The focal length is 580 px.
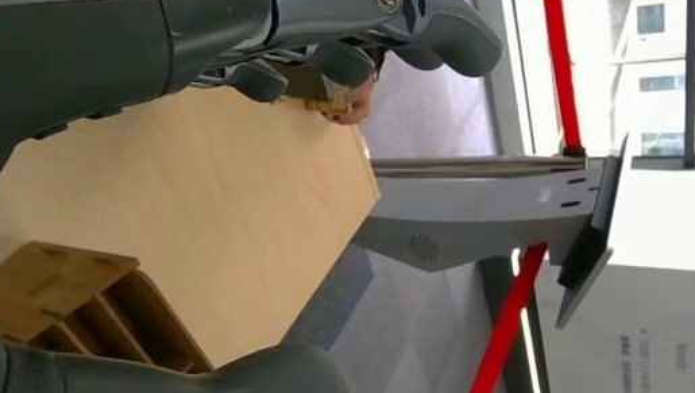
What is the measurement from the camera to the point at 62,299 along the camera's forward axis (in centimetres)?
35.9

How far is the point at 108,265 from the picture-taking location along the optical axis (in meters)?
0.374

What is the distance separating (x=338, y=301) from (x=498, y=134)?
1.667 meters

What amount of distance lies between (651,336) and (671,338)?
0.276 ft

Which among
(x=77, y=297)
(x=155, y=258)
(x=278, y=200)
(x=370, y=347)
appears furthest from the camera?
(x=370, y=347)

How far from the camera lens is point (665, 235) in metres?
2.656

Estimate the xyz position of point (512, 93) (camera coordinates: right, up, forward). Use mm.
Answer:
(835, 520, 2957)

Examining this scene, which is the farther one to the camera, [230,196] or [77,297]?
[230,196]

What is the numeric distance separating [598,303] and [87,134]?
105.56 inches

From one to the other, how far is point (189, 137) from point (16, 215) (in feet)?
0.645

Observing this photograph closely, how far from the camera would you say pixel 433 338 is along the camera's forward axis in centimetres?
258.5

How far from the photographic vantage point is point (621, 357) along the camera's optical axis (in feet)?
9.178

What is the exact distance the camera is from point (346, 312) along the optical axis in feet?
6.437

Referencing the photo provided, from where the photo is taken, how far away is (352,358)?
1.997 m

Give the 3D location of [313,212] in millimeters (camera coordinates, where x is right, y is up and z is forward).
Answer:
(-44, -21, 766)

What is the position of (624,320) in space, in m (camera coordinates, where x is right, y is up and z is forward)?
(1.294, -0.582, 2.694)

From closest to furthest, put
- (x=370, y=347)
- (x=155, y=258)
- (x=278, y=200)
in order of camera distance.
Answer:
(x=155, y=258), (x=278, y=200), (x=370, y=347)

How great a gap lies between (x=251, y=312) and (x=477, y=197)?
966 millimetres

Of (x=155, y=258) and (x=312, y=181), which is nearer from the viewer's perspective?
(x=155, y=258)

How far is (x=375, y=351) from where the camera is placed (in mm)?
2131

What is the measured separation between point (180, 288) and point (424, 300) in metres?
2.039

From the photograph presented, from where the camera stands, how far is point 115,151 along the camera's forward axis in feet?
1.674

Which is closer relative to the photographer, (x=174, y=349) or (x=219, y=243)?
(x=174, y=349)
